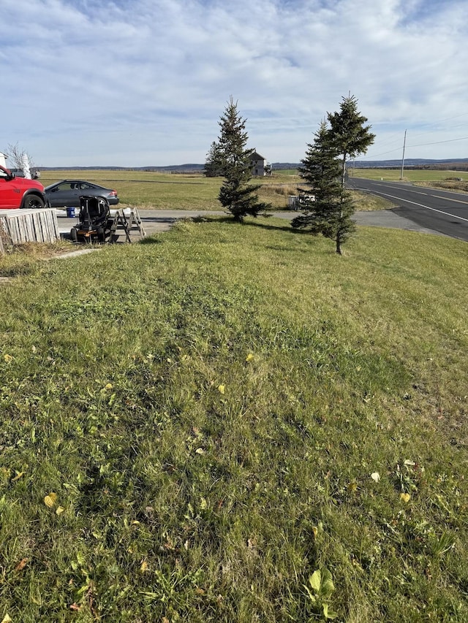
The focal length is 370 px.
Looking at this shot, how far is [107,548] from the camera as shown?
7.08ft

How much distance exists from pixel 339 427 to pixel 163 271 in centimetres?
447

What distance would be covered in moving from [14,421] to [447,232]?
74.6ft

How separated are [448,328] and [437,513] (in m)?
4.51

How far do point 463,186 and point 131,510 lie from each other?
59691mm

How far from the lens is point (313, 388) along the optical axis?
3.89 m

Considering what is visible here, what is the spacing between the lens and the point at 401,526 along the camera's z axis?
8.25 ft

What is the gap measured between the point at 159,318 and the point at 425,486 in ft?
11.3

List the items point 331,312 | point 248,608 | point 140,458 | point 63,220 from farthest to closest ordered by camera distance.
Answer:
1. point 63,220
2. point 331,312
3. point 140,458
4. point 248,608

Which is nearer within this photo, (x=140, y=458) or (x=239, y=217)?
(x=140, y=458)

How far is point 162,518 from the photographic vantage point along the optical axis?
236cm

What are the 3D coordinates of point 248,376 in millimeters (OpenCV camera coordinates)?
(158, 688, 3873)

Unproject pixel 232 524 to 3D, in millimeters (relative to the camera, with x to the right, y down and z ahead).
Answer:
(-7, 1384, 2375)

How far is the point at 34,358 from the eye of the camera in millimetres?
3734

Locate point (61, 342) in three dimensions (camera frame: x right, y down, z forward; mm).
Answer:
(-1883, 336, 4008)

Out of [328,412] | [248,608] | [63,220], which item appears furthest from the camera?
[63,220]

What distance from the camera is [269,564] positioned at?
2168mm

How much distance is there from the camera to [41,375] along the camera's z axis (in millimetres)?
3506

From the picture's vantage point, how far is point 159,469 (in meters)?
2.70

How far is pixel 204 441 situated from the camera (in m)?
3.03

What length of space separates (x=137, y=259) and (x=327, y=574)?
6.58 m

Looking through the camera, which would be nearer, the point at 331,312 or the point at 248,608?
the point at 248,608

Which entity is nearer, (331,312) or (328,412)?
(328,412)
